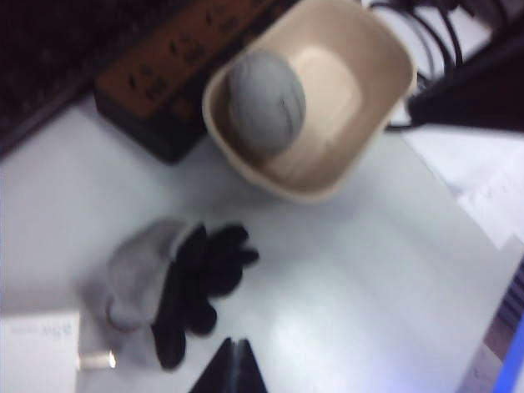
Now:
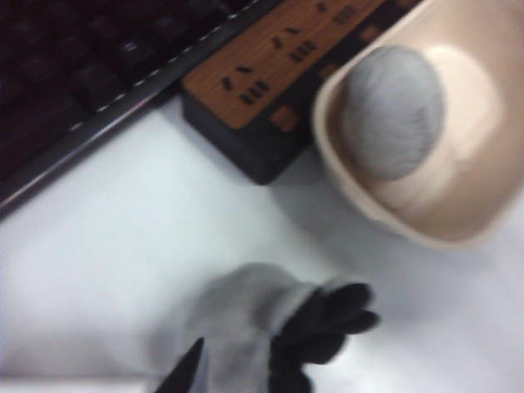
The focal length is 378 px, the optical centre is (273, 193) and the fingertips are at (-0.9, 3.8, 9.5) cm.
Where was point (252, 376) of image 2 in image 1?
[155, 288]
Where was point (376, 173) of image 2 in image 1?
[258, 150]
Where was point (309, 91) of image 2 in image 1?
[200, 87]
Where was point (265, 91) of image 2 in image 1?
[164, 88]
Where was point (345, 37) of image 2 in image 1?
[230, 42]
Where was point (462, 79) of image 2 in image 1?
[330, 74]
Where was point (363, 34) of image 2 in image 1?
[244, 39]
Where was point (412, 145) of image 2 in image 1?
[280, 126]
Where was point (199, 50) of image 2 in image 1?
[108, 55]
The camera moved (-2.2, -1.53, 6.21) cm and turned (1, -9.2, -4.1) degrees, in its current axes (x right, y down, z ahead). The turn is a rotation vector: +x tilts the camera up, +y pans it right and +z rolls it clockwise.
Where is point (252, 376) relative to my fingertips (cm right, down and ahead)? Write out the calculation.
Match in image 1: (155, 288)
Lens distortion: small
With the camera's turn undone = (155, 288) rotated by (-1, 9.2, 4.1) degrees = (212, 285)
Disparity in y = 285 - 376 = -91 px
Pixels from centre = 285 - 193 = 92 px
Depth = (focal length × move down - pixels from centre × move ahead) / disparity = (378 × (-1.53) - 92 × 6.21) / (-91) = (-578.34 - 571.32) / (-91) = -1149.66 / (-91) = 12.6 cm
Right of the camera = (x - centre x) × depth / focal length = (252 - 273) × 12.6 / 378 = -0.7 cm
Down from the camera = (y - centre y) × depth / focal length = (376 - 193) × 12.6 / 378 = 6.1 cm
Offset = (right, down, depth) - fingertips = (-0.7, 6.1, 12.6) - (-0.9, 3.8, 9.5) = (0.2, 2.3, 3.1) cm
Would the fingertips close on that exact spot? no
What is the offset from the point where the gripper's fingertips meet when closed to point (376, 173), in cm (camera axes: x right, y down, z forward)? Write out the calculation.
Match in image 1: (258, 150)
Lens distortion: small
With the camera's turn undone = (258, 150) rotated by (-1, 9.2, 4.1) degrees = (322, 158)
Disparity in x = 322 - 376 = -54 px
Pixels from centre = 322 - 273 = 49 px
Depth = (focal length × move right - pixels from centre × move ahead) / disparity = (378 × (-2.2) - 49 × 6.21) / (-54) = (-831.6 - 304.29) / (-54) = -1135.89 / (-54) = 21.0 cm
Right of the camera = (x - centre x) × depth / focal length = (376 - 273) × 21.0 / 378 = 5.7 cm
Down from the camera = (y - centre y) × depth / focal length = (173 - 193) × 21.0 / 378 = -1.1 cm
Offset = (right, down, depth) - fingertips = (5.7, -1.1, 21.0) - (-0.9, 3.8, 9.5) = (6.6, -4.9, 11.5) cm
Would the fingertips close on that exact spot? no
